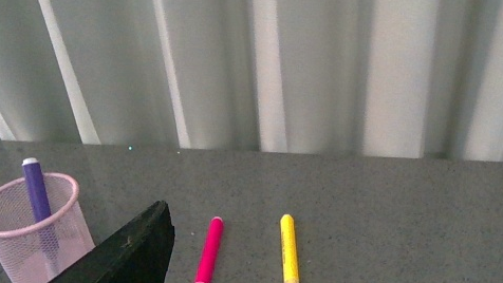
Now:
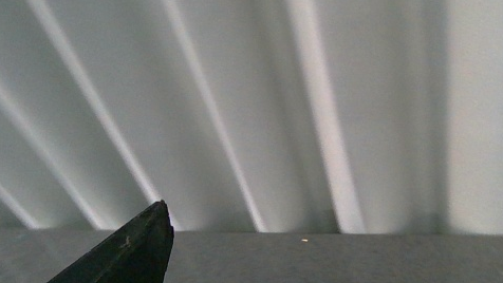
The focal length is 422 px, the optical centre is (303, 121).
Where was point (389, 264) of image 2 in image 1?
[307, 174]
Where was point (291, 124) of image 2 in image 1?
[231, 31]
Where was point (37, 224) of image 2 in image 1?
out of view
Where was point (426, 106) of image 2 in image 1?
[354, 22]
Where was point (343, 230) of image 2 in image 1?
[266, 149]
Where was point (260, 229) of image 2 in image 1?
[184, 145]
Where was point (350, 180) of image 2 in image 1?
[280, 85]
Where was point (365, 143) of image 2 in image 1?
[298, 47]
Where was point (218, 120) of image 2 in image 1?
[164, 7]
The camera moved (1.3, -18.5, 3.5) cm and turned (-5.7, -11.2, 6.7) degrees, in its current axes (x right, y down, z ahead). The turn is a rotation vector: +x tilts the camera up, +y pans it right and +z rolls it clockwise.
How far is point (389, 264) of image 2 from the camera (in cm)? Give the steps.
In image 1: (307, 174)
Lens distortion: small
Without the rotation = (307, 174) rotated by (5.7, 11.2, -6.7) degrees = (394, 127)
Shift in y = 127 - 264 = -137 px
Pixels from centre = 127 - 121 = 6 px
Depth = (focal length * move down - pixels from centre * move ahead) / shift = (422 * (-18.5) - 6 * 3.5) / (-137) = (-7807 - 21) / (-137) = -7828 / (-137) = 57.1 cm
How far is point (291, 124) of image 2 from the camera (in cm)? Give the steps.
In image 1: (231, 31)
Lens distortion: small
Without the rotation = (231, 31) rotated by (5.7, 11.2, -6.7) degrees = (301, -8)
Shift in y = -8 - 124 = -132 px
Pixels from centre = -8 - 121 = -129 px
Depth = (focal length * move down - pixels from centre * move ahead) / shift = (422 * (-18.5) - (-129) * 3.5) / (-132) = (-7807 - (-451.5)) / (-132) = -7355.5 / (-132) = 55.7 cm
